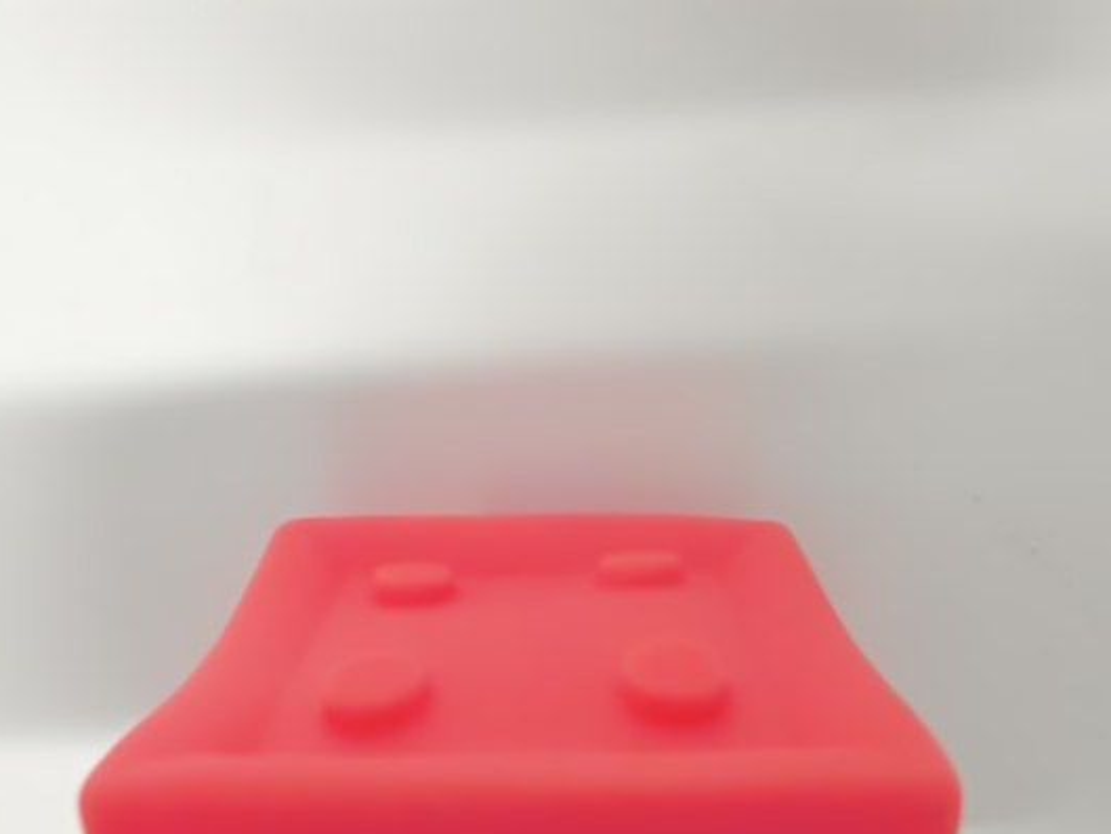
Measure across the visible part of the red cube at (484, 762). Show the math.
Actual size: about 5.5 cm
Edges: (106, 762), (946, 762)
Apparent size = 946 - 106 = 840 px
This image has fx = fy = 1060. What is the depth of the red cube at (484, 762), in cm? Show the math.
Depth = focal length * actual size / apparent size = 1060 * 5.5 / 840 = 6.9 cm
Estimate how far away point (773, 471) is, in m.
0.124
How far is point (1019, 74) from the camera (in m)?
0.111
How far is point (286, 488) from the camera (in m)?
0.125
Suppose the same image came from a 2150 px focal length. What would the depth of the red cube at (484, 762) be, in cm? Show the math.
Depth = focal length * actual size / apparent size = 2150 * 5.5 / 840 = 14.1 cm
